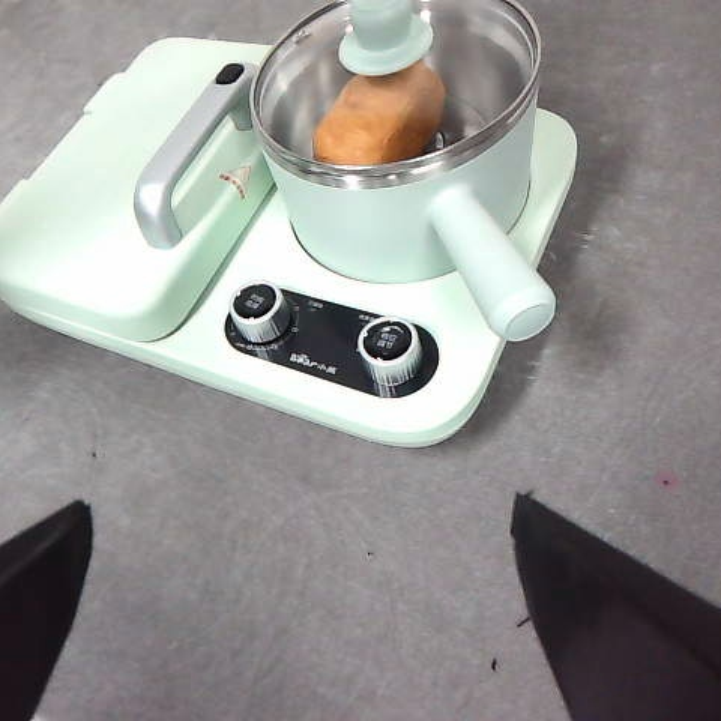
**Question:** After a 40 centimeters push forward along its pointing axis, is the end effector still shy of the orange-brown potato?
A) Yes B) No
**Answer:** B

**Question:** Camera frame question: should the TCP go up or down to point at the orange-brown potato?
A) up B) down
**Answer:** A

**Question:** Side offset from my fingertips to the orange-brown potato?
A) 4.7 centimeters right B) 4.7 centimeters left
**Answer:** A

